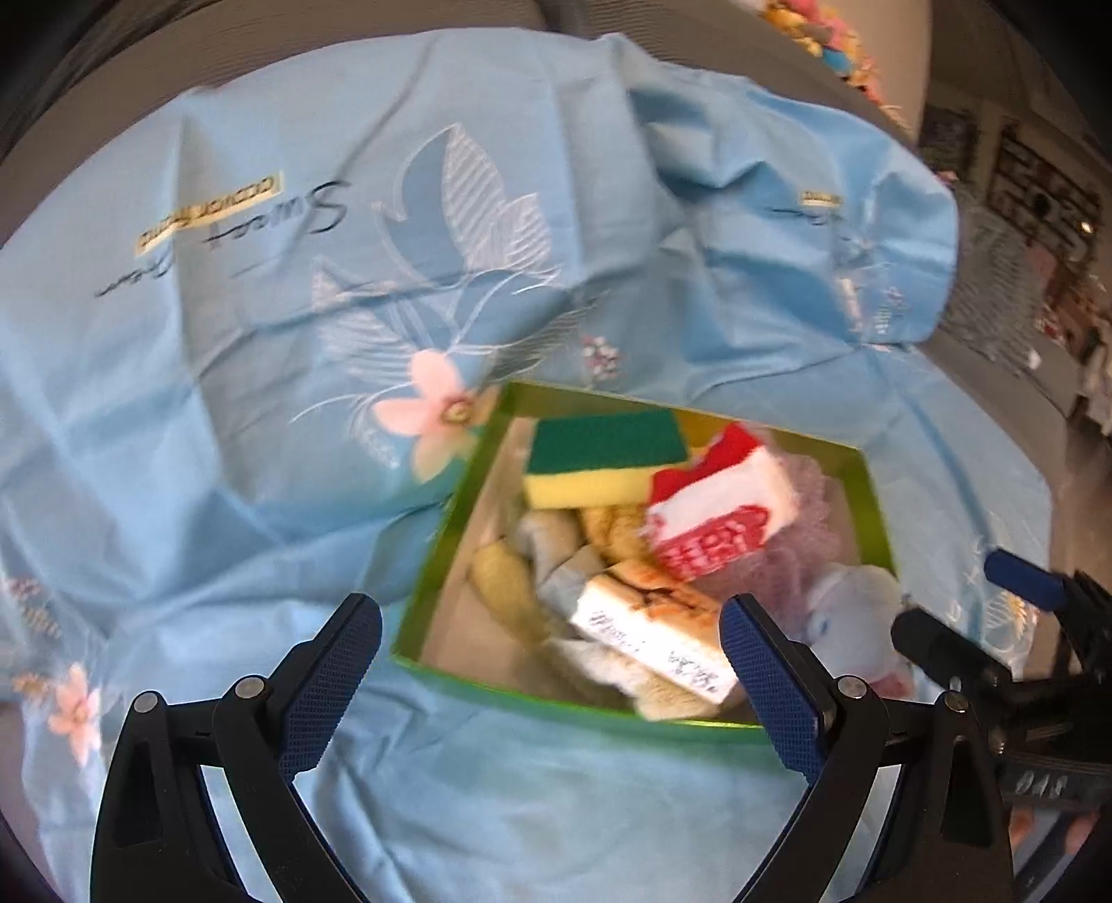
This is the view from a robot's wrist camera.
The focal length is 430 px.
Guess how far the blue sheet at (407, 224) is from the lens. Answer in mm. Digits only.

202

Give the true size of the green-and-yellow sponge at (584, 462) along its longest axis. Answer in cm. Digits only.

8.7

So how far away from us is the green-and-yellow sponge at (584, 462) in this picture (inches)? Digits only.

9.0

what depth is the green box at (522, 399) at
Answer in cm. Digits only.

30.2

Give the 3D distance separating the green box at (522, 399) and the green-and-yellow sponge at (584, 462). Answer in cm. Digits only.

9.5

